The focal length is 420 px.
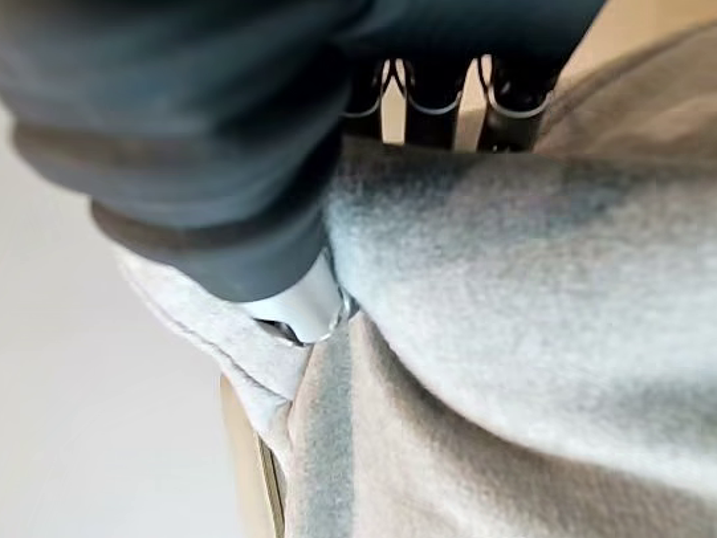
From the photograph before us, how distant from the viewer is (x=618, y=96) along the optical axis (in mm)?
124

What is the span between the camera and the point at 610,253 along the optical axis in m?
0.090

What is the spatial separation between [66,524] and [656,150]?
1.019m

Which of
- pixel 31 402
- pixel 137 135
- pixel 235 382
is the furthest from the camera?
pixel 31 402

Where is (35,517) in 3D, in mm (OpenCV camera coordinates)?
(-592, 455, 726)

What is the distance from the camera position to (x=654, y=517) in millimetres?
100

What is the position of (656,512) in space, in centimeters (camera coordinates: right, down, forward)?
(7.1, 5.8, 10.0)

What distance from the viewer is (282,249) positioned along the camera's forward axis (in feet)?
0.255

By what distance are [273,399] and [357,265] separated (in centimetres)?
6.1

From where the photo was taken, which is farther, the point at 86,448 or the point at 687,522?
the point at 86,448

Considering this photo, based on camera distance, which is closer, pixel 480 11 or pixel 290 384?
pixel 480 11

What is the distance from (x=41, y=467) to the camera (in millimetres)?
735

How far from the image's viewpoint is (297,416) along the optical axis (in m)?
0.131

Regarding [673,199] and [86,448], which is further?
[86,448]

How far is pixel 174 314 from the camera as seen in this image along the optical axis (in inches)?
4.80

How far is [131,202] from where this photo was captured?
0.061 m

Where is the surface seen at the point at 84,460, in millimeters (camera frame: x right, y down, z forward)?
(-517, 362, 760)

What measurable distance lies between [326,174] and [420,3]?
0.031 meters

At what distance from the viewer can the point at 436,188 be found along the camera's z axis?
9.6 centimetres

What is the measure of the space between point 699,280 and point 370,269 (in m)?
0.067

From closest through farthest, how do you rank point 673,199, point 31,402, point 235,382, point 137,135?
point 137,135 < point 673,199 < point 235,382 < point 31,402

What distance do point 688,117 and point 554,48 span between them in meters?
0.045

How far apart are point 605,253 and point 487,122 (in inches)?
2.15
